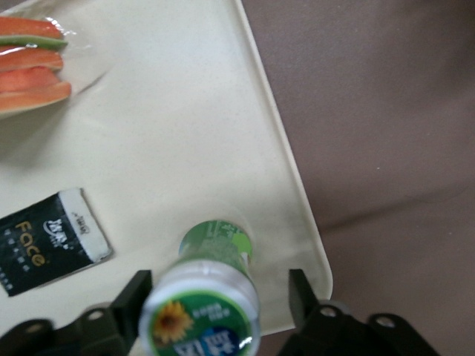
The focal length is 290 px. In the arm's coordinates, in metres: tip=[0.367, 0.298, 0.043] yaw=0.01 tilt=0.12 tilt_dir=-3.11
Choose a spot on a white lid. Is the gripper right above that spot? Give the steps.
White lid: at (200, 320)
Going straight down, the gripper lands at: (222, 276)
Offset right in the image: about -0.003 m
Offset up in the image: about -0.001 m
Image right, in the arm's axes = (cos(yaw), sin(yaw)) = (cos(0.01), sin(0.01)) = (1.000, 0.010)
Image up, in the arm's axes = (-sin(yaw), cos(yaw)) = (-0.010, 1.000)
Move = offset right * image right + offset up * image up = -0.003 * (1.000, 0.010) + (-0.001) * (-0.010, 1.000) = (-0.003, -0.001) m
Goal = tip + move = (0.367, 0.298) + (-0.003, -0.001) = (0.364, 0.297) m
Length of the move = sqrt((-0.003)^2 + (-0.001)^2) = 0.003 m
Lined up (within 0.02 m)? 0.003 < 0.02, so yes
